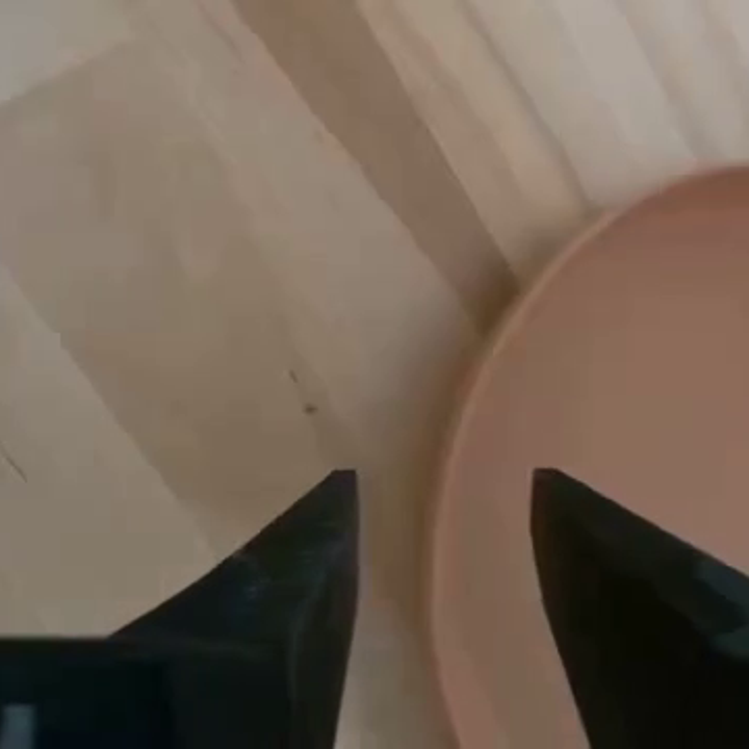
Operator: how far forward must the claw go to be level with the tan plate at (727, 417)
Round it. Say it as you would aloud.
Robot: Eight centimetres
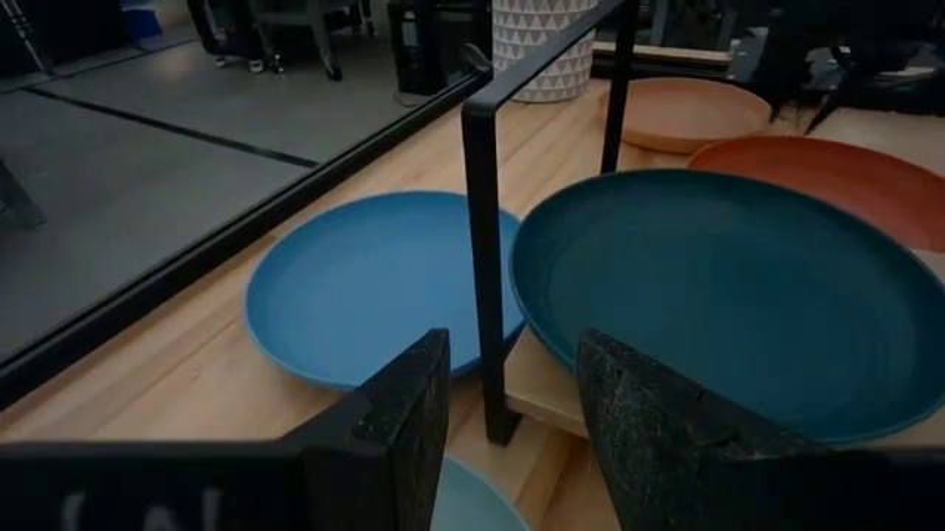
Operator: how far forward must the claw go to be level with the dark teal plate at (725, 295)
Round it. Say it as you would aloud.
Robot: Fourteen centimetres
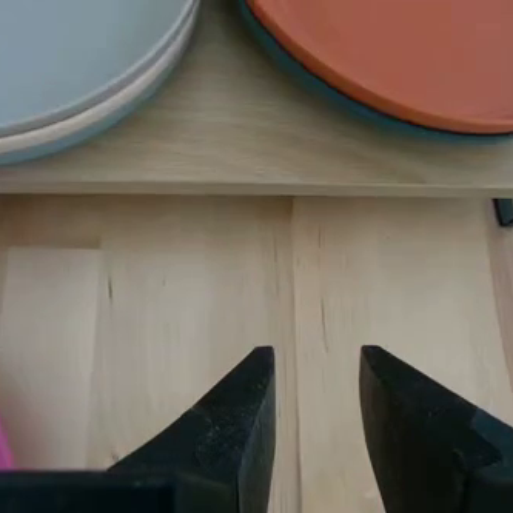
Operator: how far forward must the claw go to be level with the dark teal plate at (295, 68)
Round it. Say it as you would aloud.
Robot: Twelve centimetres
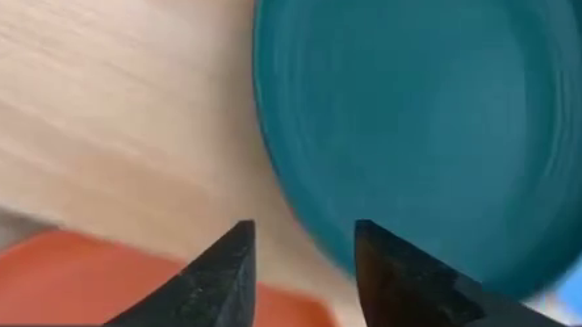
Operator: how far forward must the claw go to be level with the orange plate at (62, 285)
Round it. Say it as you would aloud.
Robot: Five centimetres
